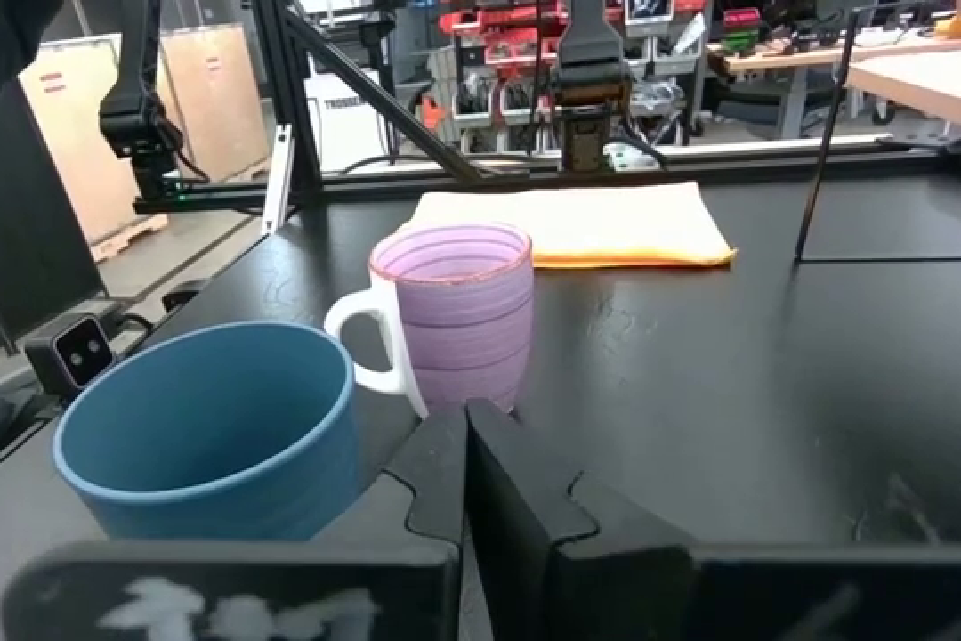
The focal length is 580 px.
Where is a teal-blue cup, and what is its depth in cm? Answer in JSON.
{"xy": [216, 446], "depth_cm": 21.1}
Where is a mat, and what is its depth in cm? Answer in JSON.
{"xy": [581, 223], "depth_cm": 55.2}
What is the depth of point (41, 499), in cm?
31.7
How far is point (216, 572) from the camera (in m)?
0.04
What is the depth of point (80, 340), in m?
0.41
